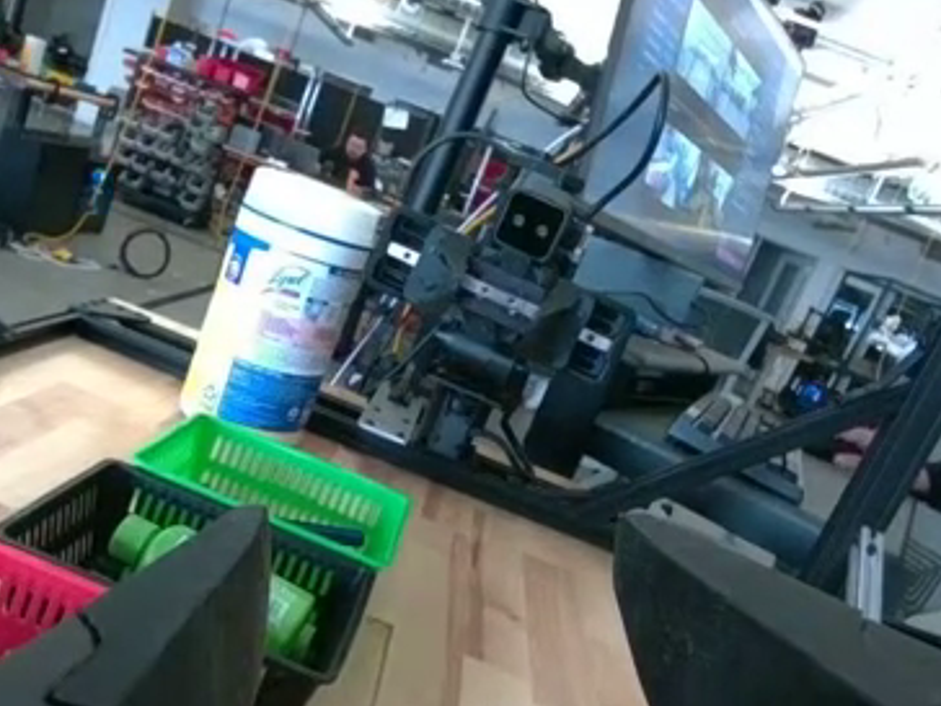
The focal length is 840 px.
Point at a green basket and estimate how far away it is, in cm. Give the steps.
Location: (337, 508)
Opposite edges: (164, 434), (402, 537)
Span in the image = sqrt((402 - 164)^2 + (537 - 434)^2) = 259 px
Real span ≈ 16.8 cm
Distance = focal length * real span / span in the image = 840 * 16.8 / 259 = 54.5 cm
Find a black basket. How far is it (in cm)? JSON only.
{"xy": [60, 528], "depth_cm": 41.3}
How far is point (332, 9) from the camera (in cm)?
467.2
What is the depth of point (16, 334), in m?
0.72
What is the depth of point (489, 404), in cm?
75.6
